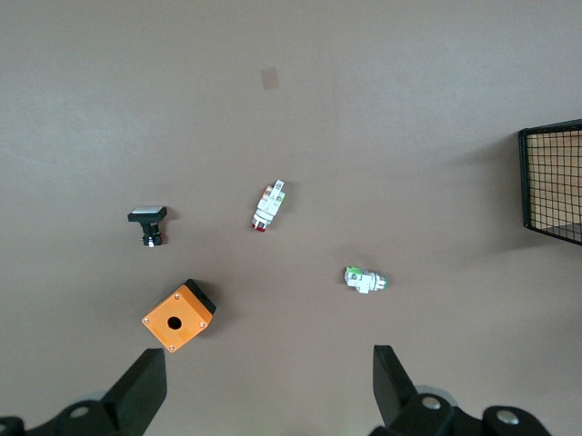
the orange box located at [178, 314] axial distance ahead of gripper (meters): 0.36
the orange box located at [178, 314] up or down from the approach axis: down
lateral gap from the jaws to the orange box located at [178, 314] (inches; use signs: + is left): +6
